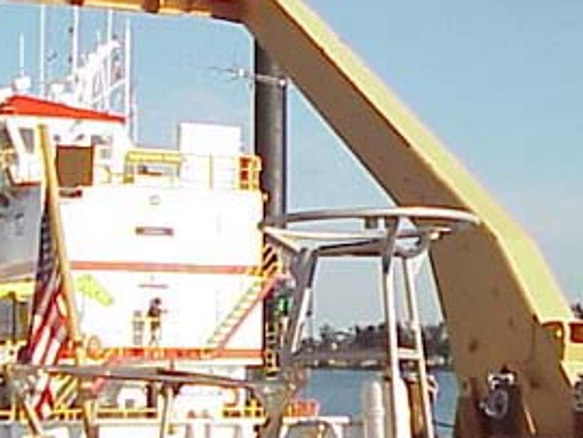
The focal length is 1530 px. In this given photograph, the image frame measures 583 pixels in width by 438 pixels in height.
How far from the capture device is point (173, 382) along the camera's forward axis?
8.90 metres

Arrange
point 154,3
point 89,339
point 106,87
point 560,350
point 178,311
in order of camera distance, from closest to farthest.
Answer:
1. point 560,350
2. point 154,3
3. point 89,339
4. point 178,311
5. point 106,87

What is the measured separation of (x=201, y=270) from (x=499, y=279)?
912 cm

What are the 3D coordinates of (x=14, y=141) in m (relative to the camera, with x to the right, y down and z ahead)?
(-4.30, -1.20, 23.88)

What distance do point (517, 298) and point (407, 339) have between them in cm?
195

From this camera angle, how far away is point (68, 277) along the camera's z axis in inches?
427

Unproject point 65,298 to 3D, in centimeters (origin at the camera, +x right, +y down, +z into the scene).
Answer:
(-159, 56, 1081)

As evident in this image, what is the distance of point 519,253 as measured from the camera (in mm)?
12556

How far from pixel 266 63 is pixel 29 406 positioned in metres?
15.1

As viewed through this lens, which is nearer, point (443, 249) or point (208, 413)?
point (443, 249)

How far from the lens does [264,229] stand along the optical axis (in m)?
10.6

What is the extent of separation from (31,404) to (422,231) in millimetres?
2815

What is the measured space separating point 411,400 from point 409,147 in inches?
110

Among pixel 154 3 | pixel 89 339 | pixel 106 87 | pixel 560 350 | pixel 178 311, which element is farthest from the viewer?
pixel 106 87

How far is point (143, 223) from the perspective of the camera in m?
21.1

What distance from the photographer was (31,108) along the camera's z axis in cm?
2433

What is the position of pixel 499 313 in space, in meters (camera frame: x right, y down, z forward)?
(1.72, 0.79, 12.66)

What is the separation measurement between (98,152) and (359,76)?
932 cm

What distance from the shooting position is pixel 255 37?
47.5ft

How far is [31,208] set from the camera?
23020 millimetres

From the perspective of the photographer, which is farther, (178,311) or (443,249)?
(178,311)

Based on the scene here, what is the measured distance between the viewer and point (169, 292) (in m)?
21.0

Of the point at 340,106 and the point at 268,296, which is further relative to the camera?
the point at 268,296
